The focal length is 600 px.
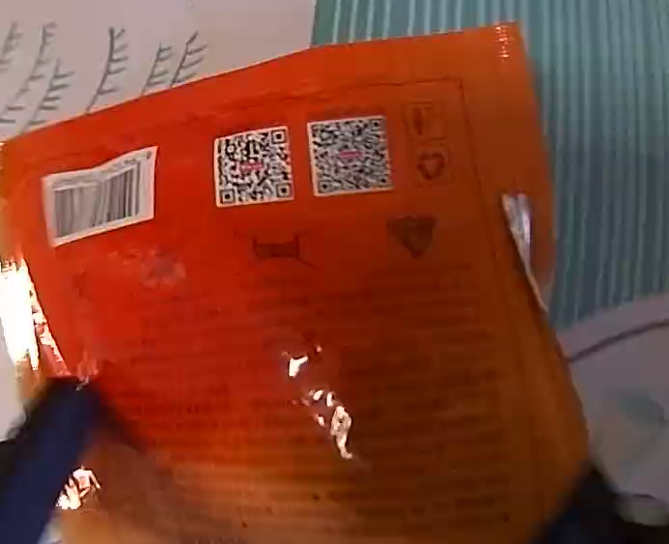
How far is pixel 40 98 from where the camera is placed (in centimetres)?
12.0

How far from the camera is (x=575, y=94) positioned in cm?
13.1

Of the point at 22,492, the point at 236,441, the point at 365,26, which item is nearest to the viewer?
the point at 22,492

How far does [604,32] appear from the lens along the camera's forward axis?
132mm

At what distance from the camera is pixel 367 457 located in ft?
0.30

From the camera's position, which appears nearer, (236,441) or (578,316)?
(236,441)

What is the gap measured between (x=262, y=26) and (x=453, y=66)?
0.05 metres

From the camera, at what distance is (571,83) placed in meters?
0.13

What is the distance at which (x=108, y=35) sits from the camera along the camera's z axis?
122 millimetres

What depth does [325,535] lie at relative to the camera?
0.308 ft

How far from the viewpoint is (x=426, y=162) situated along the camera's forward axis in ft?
0.31

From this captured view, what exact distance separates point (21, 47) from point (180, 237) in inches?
2.72

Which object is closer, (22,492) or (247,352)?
(22,492)

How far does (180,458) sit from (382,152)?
0.203 ft

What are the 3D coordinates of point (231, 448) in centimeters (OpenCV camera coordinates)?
(-1.7, 3.0, 9.6)

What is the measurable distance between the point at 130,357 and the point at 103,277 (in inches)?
0.59

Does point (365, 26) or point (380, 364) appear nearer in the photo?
point (380, 364)

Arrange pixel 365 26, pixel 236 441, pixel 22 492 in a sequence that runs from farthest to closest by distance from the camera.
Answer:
pixel 365 26
pixel 236 441
pixel 22 492

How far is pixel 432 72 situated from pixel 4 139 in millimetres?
95

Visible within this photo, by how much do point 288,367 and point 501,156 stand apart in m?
0.05

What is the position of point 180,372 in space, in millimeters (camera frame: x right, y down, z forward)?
(-26, 17, 97)

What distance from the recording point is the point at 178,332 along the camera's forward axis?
98 mm

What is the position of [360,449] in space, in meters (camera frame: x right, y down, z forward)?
(0.004, 0.028, 0.092)
